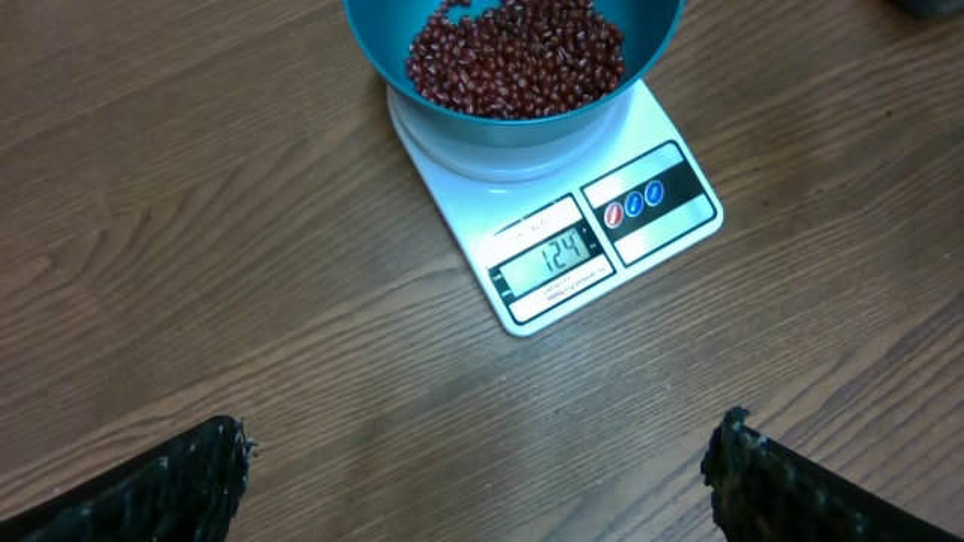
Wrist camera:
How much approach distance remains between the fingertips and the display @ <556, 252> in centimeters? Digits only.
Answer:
19.7
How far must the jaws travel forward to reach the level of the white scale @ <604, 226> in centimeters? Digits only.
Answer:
20.6
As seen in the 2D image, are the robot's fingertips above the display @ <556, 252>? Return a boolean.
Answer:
false
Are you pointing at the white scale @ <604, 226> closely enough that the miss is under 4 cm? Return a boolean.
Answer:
false
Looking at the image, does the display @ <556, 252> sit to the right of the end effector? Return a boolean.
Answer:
true
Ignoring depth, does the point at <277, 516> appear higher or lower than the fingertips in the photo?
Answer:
lower
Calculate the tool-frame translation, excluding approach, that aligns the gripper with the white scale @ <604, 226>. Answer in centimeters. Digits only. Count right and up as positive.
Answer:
[7.3, -3.3]
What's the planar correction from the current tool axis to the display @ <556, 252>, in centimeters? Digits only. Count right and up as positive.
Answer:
[4.3, -4.6]
